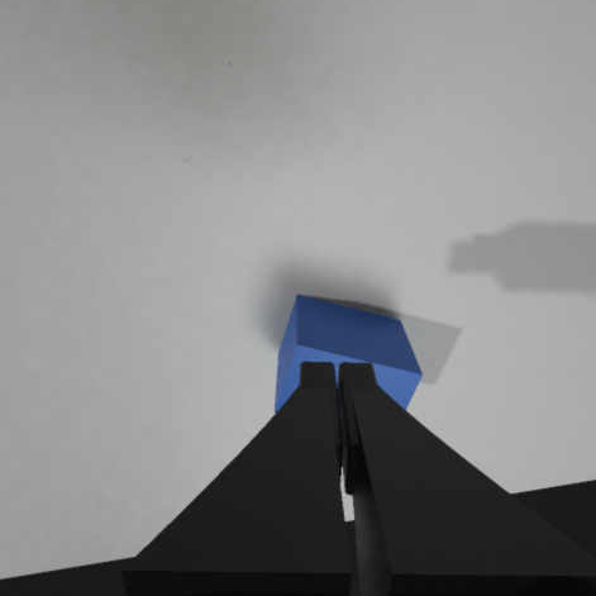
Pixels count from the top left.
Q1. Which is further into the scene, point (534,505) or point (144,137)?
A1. point (534,505)

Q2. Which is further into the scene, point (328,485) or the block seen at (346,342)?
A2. the block seen at (346,342)

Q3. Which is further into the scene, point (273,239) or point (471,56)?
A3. point (273,239)

